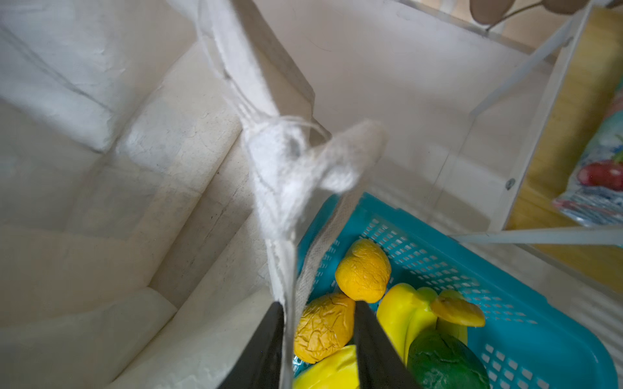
**Which vertical edge of the frame is not the closest one to the dark green round fruit at (444, 365), right or left?**
Left

**Rotating the picture 90 degrees counterclockwise, which would sit farther left, the lemon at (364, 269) or the dark green round fruit at (444, 365)?**
The lemon

